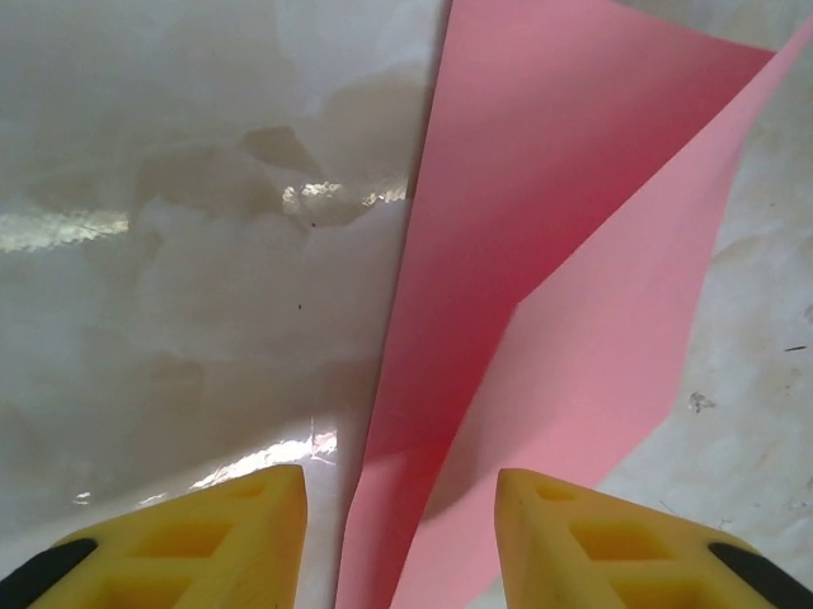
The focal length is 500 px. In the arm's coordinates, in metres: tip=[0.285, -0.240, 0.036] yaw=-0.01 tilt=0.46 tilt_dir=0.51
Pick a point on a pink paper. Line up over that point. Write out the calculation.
Pink paper: at (591, 121)
Spot straight below the gripper: (362, 437)
Error right in the picture ≈ 0.056 m
Error up in the picture ≈ 0.072 m
Picture right, in the arm's axes = (cos(yaw), sin(yaw)) = (cos(-0.01), sin(-0.01)) = (1.000, -0.010)
Picture up, in the arm's axes = (-sin(yaw), cos(yaw)) = (0.010, 1.000)
Move = error right · picture right + error up · picture up = 0.056 · (1.000, -0.010) + 0.072 · (0.010, 1.000) = (0.057, 0.071) m
New position = tip + move = (0.285, -0.240) + (0.057, 0.071) = (0.342, -0.169) m
Length of the move = √(0.057² + 0.071²) = 0.091 m
Lined up to begin with (within 0.02 m)? 0.091 ≥ 0.02, so no
